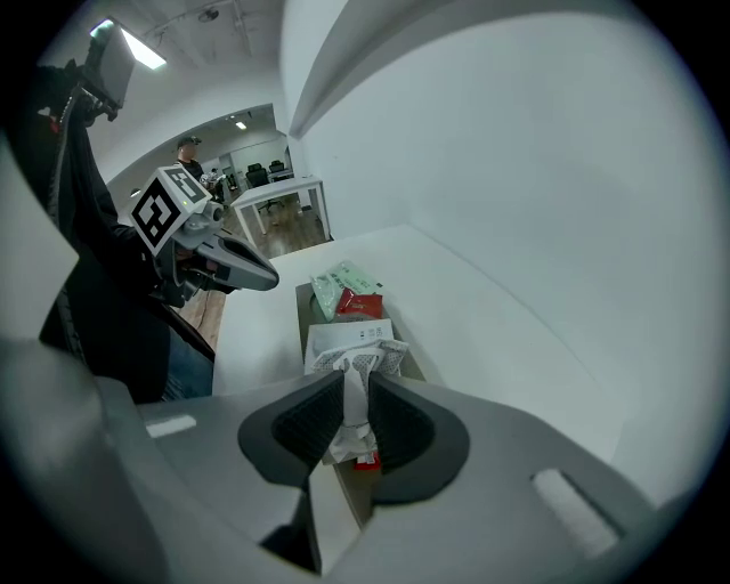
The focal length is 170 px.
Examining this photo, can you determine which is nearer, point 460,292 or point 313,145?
point 460,292

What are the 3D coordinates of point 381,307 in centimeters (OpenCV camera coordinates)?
(2.6, 2.6, 22.8)

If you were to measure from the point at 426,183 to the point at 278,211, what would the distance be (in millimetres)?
3705

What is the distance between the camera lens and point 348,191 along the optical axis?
1.05 m

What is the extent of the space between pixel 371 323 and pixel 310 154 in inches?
92.95

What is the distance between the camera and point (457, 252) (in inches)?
17.01

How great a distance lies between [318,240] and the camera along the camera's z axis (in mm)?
2156

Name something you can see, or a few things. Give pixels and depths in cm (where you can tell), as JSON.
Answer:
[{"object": "flat white packet", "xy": [351, 337], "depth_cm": 18.9}, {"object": "red packet", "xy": [362, 305], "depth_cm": 22.9}, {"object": "small white packet", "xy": [355, 359], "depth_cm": 11.1}, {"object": "cardboard tray", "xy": [413, 371], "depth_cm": 16.5}, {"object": "green packet", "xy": [343, 284]}]

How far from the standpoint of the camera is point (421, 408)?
0.06 metres

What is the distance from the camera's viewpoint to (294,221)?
2.73m

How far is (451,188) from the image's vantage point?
37.6 centimetres

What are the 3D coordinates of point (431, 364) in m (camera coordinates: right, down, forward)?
(0.103, 0.114, 0.233)

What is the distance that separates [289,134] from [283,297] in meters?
3.25

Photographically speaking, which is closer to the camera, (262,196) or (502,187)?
(502,187)

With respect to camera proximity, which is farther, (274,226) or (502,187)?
(274,226)

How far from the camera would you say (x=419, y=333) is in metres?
0.27

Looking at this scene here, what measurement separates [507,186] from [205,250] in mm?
491

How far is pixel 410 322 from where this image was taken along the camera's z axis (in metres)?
0.29
